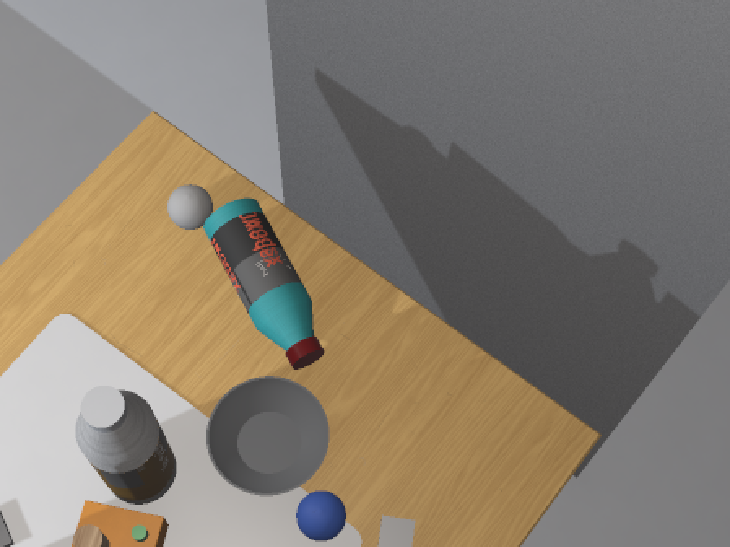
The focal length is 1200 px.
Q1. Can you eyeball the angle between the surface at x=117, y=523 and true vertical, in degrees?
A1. 90

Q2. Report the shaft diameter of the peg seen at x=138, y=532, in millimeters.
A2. 12

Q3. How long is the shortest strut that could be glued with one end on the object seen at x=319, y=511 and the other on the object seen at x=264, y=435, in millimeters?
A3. 9

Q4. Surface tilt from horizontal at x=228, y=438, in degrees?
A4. 43

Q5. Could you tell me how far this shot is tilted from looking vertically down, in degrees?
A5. 23

